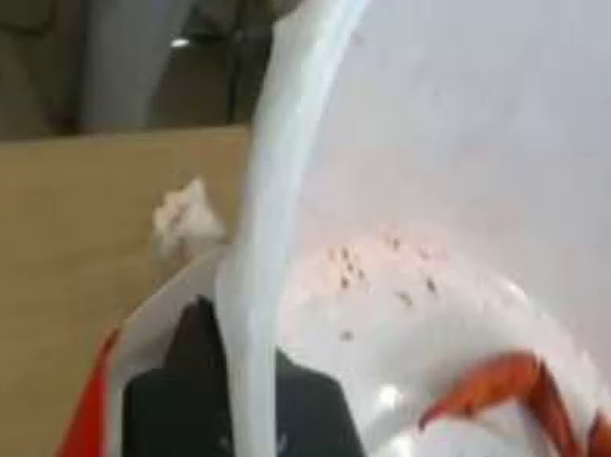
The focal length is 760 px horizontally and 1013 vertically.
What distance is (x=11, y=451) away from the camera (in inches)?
19.02

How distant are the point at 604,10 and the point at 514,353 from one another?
0.072 metres

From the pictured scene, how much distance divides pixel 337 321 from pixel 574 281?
7.7cm

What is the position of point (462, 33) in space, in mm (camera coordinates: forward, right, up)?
(199, 36, 35)

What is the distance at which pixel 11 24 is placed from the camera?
6.481 ft

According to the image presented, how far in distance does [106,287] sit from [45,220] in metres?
0.070

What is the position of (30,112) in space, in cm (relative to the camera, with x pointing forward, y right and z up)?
(182.1, -68.3, 22.3)

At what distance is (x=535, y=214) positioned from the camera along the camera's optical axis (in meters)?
0.237

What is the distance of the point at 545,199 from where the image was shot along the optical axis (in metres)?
0.234

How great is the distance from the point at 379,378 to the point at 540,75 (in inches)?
2.82

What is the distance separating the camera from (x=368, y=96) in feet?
0.641

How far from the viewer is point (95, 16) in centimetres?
159.3

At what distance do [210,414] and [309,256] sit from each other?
99mm

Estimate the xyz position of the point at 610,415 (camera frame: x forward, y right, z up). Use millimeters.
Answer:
(244, 90, -43)

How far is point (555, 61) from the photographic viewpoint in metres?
0.213

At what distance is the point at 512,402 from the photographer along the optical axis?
228mm

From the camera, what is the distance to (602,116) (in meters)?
0.224
